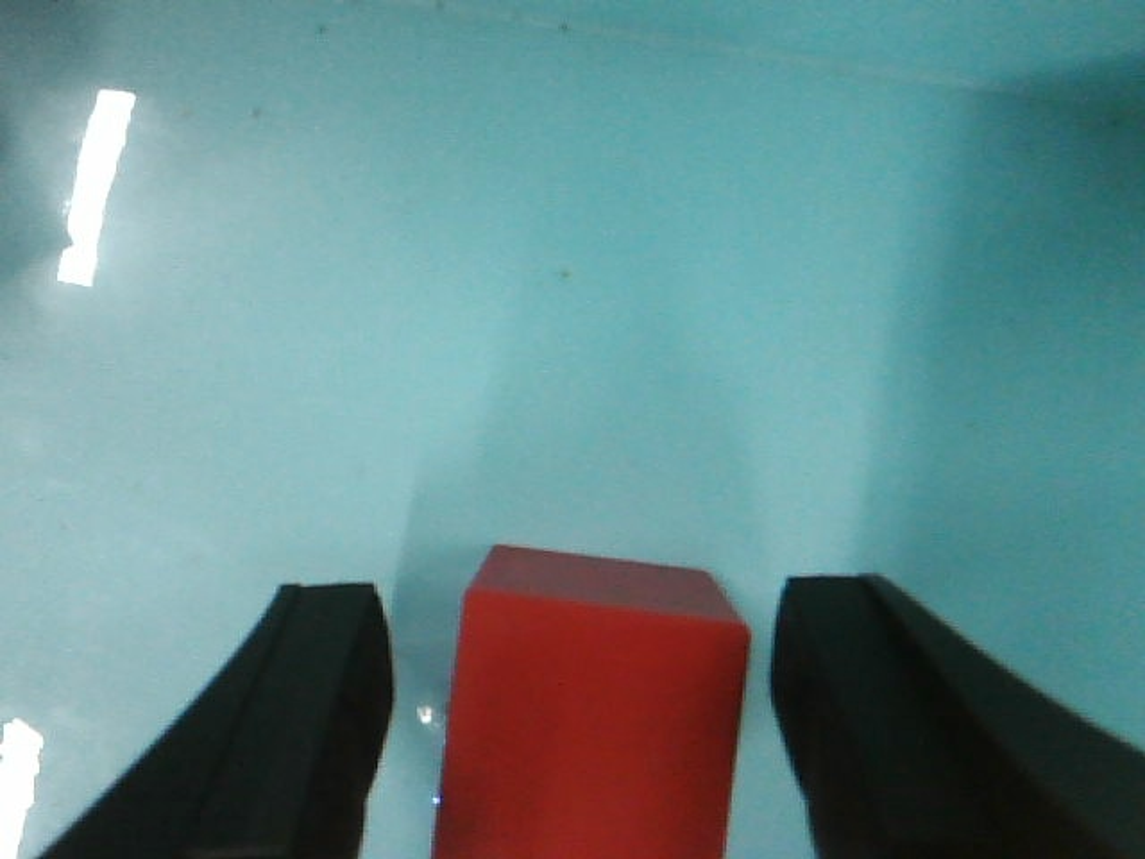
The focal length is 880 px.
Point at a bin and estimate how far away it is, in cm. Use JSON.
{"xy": [537, 271], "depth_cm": 14.8}
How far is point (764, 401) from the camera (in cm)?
14.8
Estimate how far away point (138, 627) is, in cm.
14.8
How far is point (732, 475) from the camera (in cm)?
14.7
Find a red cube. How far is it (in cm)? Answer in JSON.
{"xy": [593, 707], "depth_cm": 11.1}
